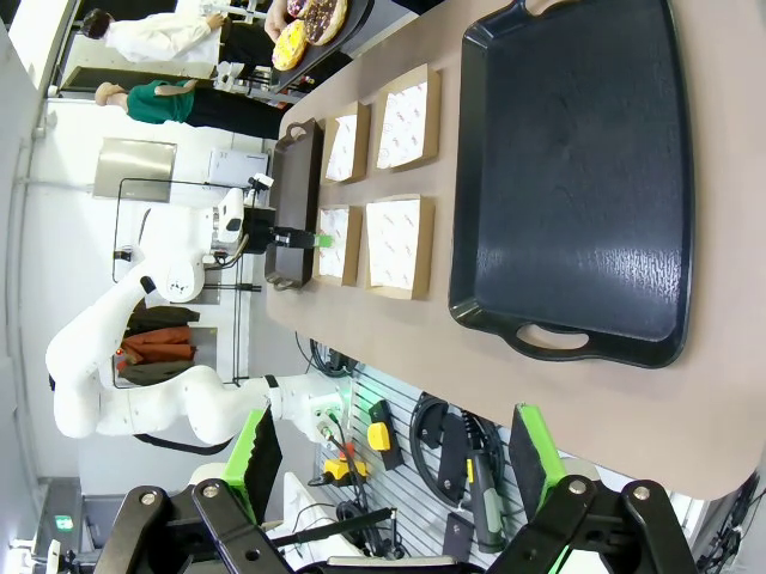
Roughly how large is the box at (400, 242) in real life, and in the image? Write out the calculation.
True size ≈ 15.0 cm
Opposite edges: (400, 195), (400, 298)
Apparent size = 298 − 195 = 103 px
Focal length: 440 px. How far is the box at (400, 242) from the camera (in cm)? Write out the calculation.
Depth = focal length × true size ÷ apparent size = 440 × 15.0 ÷ 103 = 64.1 cm
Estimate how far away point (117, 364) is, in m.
3.46
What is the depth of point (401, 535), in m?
0.87
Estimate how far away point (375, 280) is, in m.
0.68
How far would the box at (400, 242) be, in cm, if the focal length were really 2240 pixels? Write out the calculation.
Depth = focal length × true size ÷ apparent size = 2240 × 15.0 ÷ 103 = 326.2 cm
